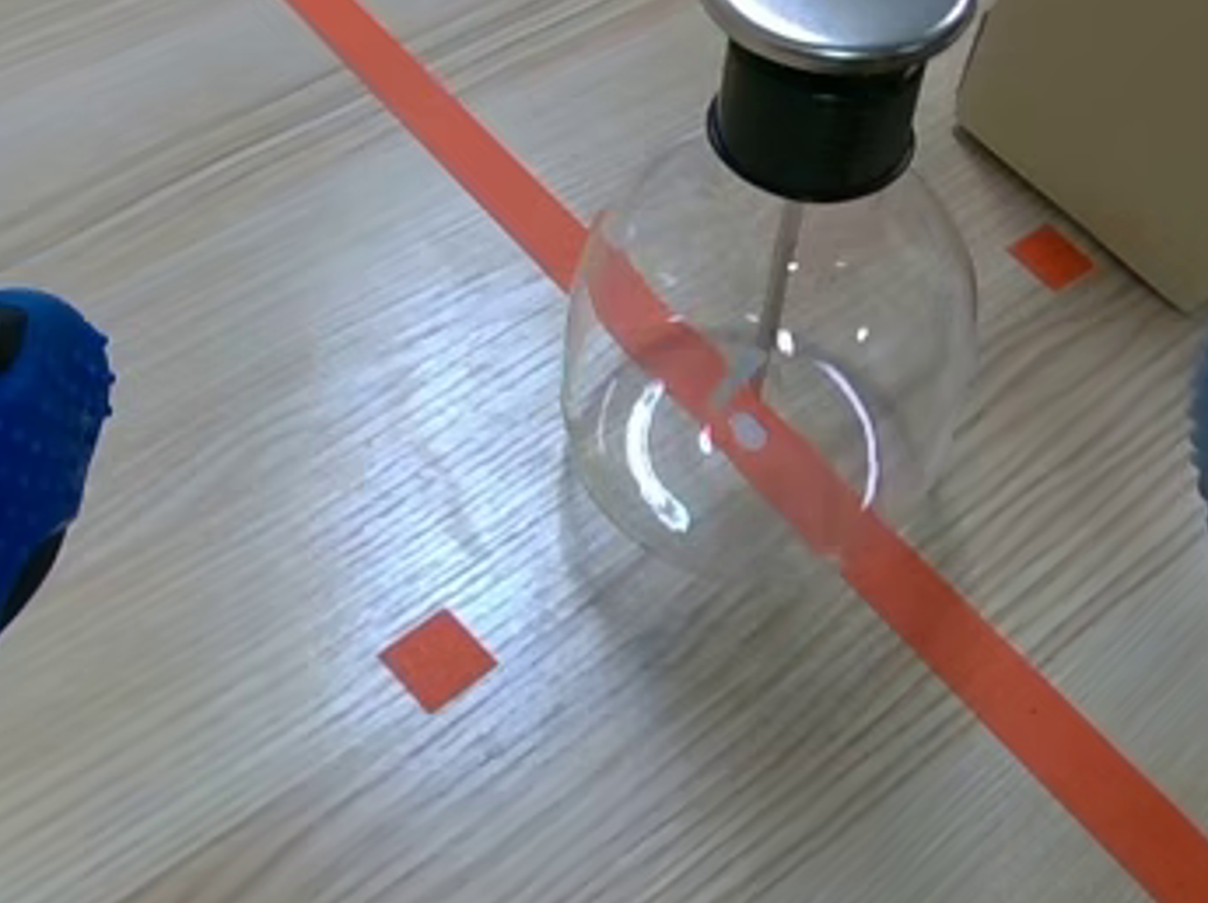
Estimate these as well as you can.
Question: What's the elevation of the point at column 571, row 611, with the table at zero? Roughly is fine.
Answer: 0cm

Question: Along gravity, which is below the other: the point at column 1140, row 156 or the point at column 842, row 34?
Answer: The point at column 1140, row 156

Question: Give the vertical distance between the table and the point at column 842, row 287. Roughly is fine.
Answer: 9cm

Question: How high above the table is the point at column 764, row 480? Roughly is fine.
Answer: 4cm

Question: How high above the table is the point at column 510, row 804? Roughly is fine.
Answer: 0cm

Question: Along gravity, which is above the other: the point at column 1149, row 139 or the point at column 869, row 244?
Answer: The point at column 869, row 244

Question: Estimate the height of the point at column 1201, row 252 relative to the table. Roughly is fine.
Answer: 2cm

